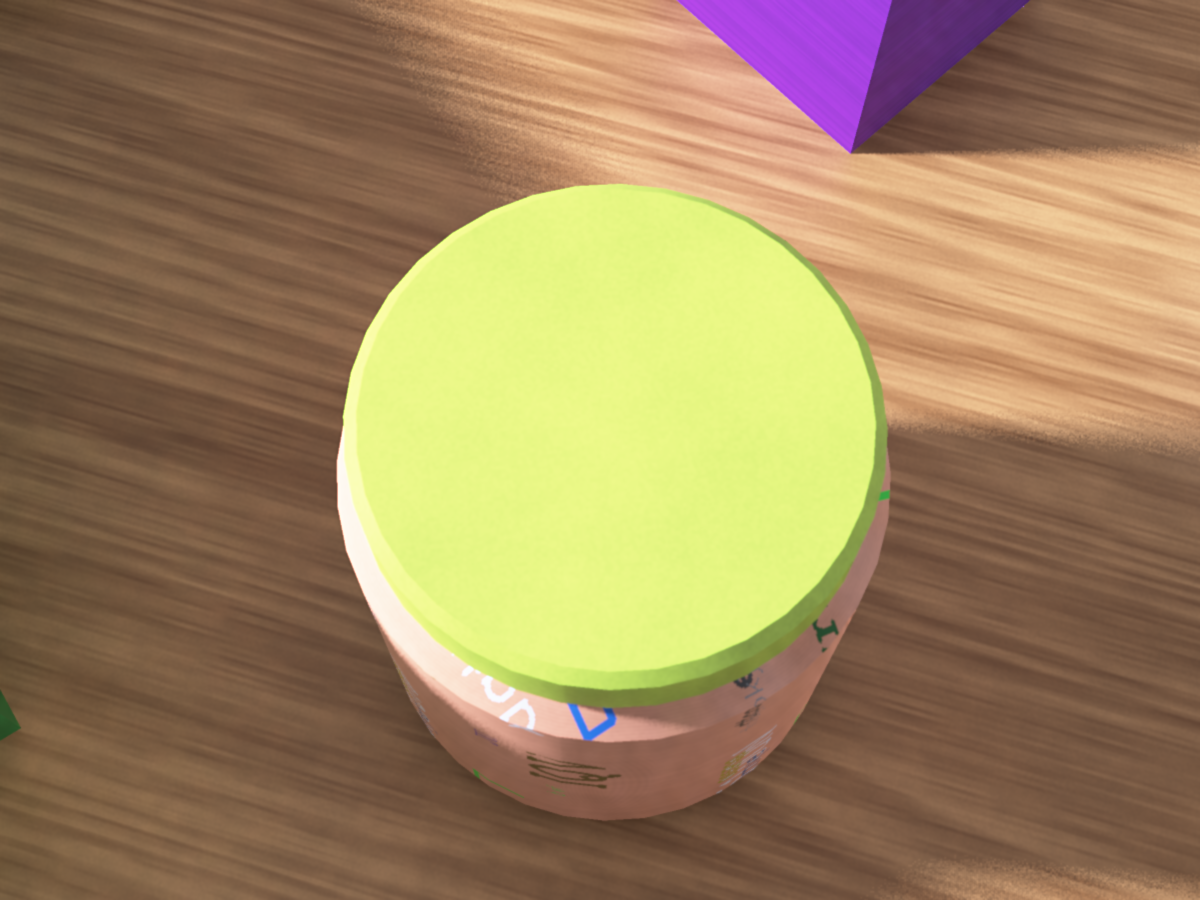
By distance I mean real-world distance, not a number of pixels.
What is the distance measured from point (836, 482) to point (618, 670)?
40 millimetres

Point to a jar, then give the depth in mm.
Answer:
(613, 493), 238 mm

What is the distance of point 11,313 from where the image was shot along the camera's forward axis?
353 mm

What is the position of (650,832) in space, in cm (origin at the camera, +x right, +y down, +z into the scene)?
(0.9, 7.0, 31.6)

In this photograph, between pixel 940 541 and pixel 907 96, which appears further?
pixel 907 96

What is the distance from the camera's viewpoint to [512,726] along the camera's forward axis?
0.248 meters

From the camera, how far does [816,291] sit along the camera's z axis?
0.249 meters

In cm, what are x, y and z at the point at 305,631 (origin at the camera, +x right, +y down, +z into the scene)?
(-5.6, 3.5, 32.9)

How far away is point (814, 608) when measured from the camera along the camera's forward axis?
23.4 centimetres

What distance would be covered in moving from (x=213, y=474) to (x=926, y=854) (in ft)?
0.508

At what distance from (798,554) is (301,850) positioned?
12.8 centimetres

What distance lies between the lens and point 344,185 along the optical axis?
364mm

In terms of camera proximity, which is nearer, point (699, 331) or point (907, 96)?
point (699, 331)

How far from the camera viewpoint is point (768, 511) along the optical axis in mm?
237

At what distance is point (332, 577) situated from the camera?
0.333m

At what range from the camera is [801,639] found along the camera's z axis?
0.812 ft
